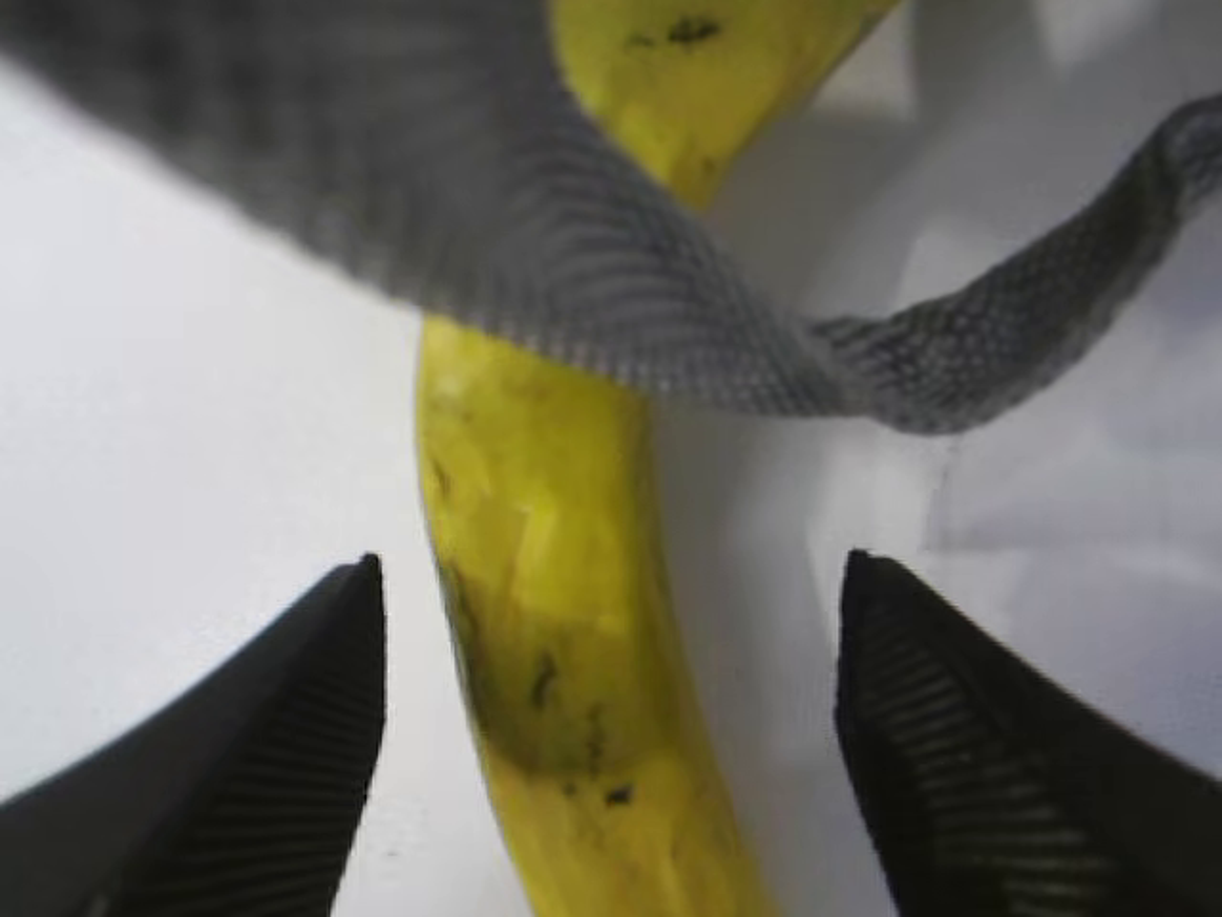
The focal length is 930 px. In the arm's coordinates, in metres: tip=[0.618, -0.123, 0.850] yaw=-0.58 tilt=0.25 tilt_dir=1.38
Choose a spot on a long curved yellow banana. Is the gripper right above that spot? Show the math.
Long curved yellow banana: pixel (556, 652)
Going straight down, the gripper lands at: (606, 620)
Gap right in the image ≈ -0.006 m
Gap up in the image ≈ -0.004 m
Image right, in the arm's axes = (cos(yaw), sin(yaw)) = (cos(-0.58), sin(-0.58)) = (0.836, -0.548)
Image up, in the arm's axes = (-sin(yaw), cos(yaw)) = (0.548, 0.836)
Move = gap right * image right + gap up * image up = -0.006 * (0.836, -0.548) + (-0.004) * (0.548, 0.836) = (-0.007, 0.000) m
Target = tip + move = (0.618, -0.123) + (-0.007, 0.000) = (0.611, -0.123) m
Length of the move = sqrt((-0.007)^2 + 0.000^2) = 0.007 m
Lined up (within 0.02 m)? 0.007 < 0.02, so yes
